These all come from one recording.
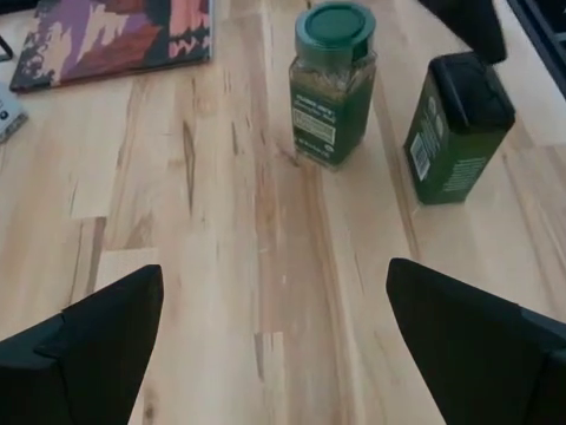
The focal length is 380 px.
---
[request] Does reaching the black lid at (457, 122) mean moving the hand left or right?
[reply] right
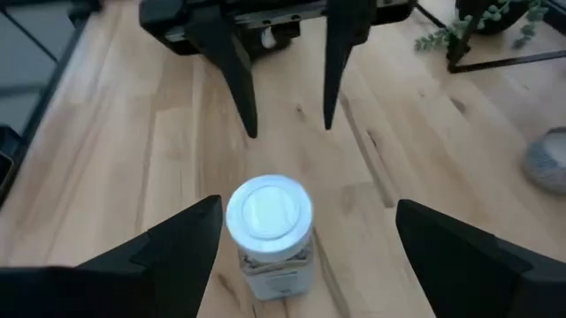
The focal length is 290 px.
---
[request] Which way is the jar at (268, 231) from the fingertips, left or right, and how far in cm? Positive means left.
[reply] 1.8
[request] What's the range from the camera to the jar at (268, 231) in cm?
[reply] 13.9
